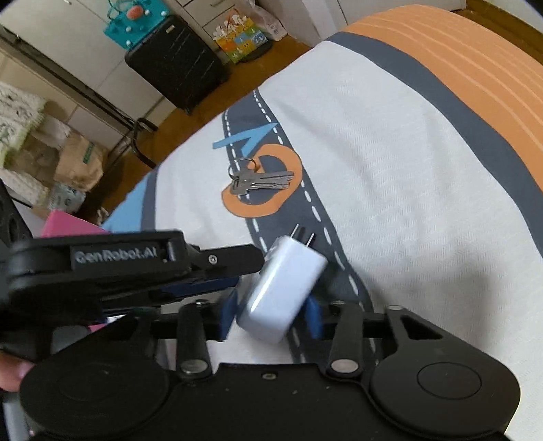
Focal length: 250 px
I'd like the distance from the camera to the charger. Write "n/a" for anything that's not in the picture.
~0.125 m.
